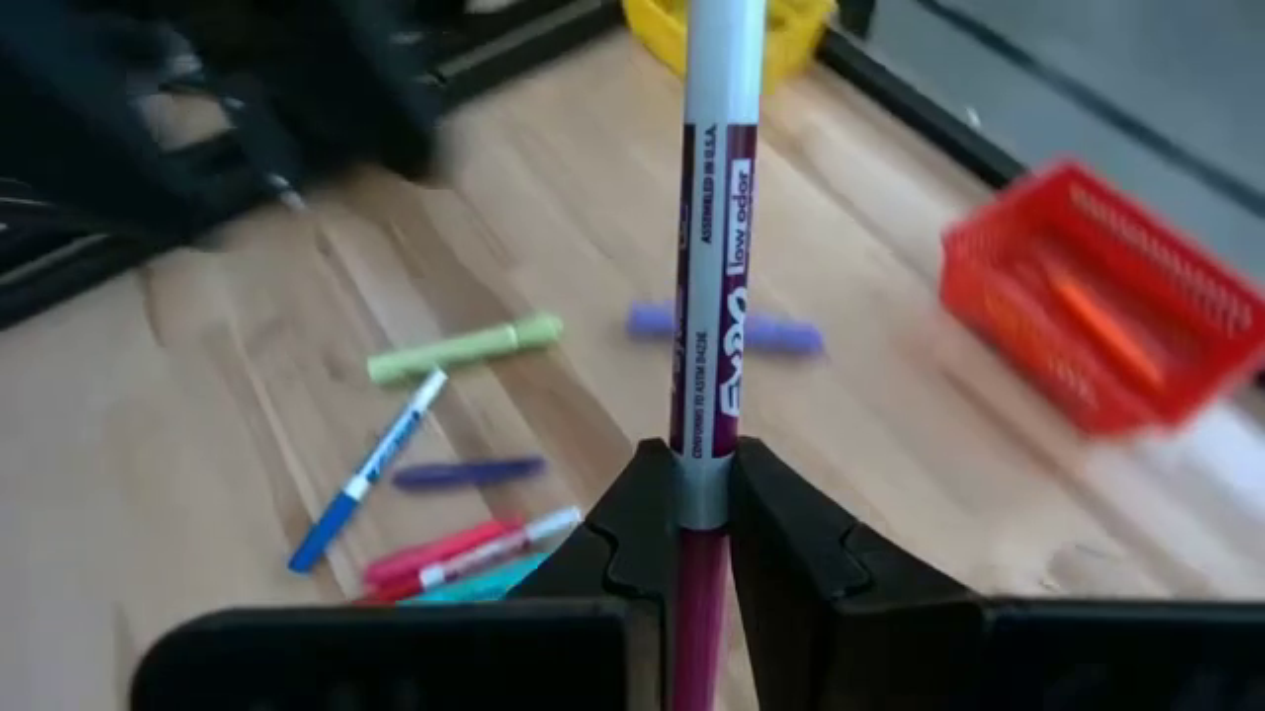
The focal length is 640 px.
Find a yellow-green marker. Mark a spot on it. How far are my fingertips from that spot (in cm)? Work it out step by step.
Where the fingertips would meet: at (704, 464), depth ≈ 10.9 cm
Yellow-green marker: at (534, 332), depth ≈ 40.7 cm
Ahead = object depth - fingertip depth = 40.7 - 10.9 = 29.8 cm
Right of the fingertips ≈ -7.9 cm
Down from the fingertips ≈ -3.3 cm
Distance = sqrt(ahead^2 + right^2 + down^2) = sqrt(29.8^2 + (-7.9)^2 + (-3.3)^2) = 31.0 cm
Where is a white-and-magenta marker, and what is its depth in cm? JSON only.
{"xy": [718, 79], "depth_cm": 8.0}
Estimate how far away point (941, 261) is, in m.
0.434
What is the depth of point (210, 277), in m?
0.458
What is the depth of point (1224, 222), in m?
1.496
